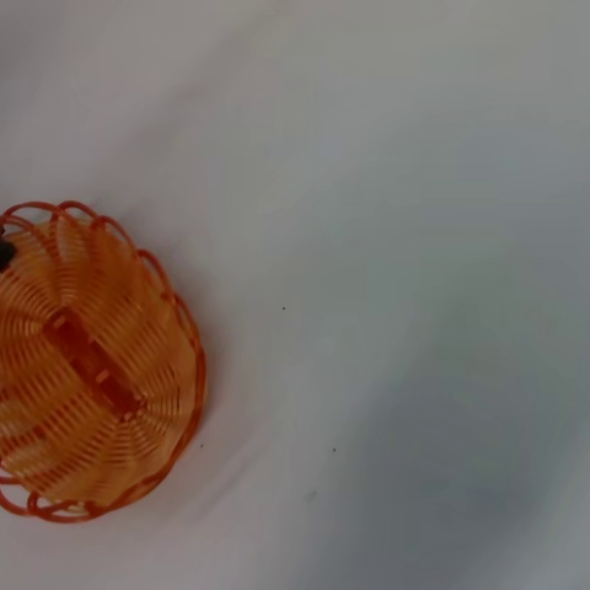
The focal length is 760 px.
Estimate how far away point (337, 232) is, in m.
0.428
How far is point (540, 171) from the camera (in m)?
0.432
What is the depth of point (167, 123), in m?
0.452
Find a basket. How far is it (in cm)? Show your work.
Position in the image: (102, 400)
Edges: (77, 203), (77, 521)
Size in the image = 521 - 203 = 318 px
Real size ~ 17.3 cm
Depth = focal length * real size / size in the image = 760 * 17.3 / 318 = 41.3 cm
